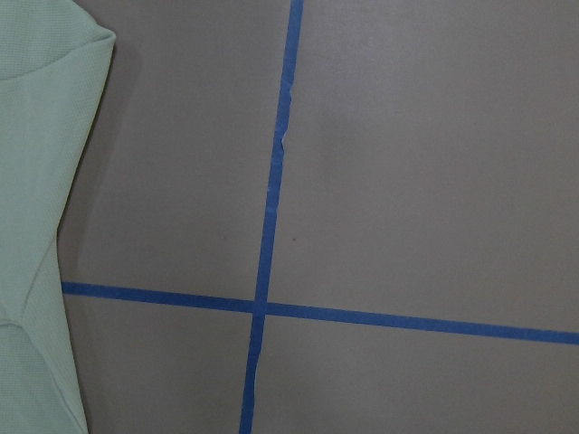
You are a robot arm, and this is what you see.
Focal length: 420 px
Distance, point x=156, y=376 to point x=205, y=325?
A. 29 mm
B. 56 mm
B
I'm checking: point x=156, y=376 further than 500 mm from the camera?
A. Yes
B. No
B
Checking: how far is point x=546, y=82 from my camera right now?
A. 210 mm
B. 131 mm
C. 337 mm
C
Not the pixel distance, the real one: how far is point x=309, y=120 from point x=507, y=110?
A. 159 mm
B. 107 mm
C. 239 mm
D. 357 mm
A
